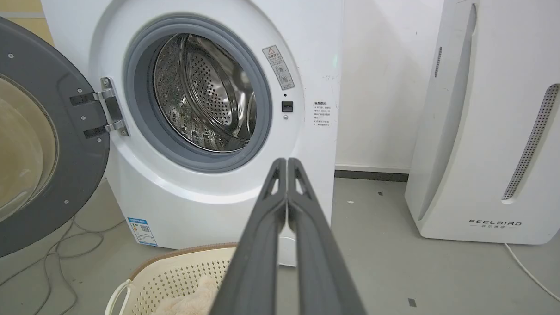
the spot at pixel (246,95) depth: 83.3 centimeters
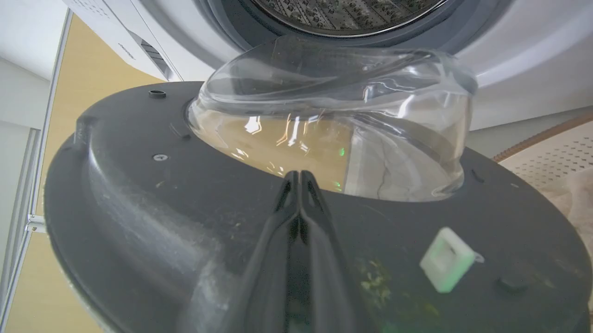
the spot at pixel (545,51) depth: 23.9 centimeters
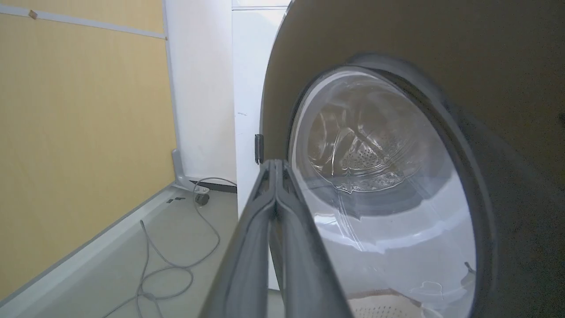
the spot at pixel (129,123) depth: 82.8 centimeters
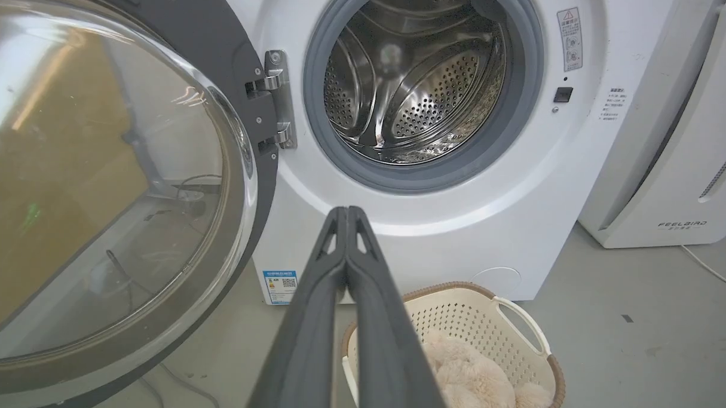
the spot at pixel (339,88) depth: 74.8 centimeters
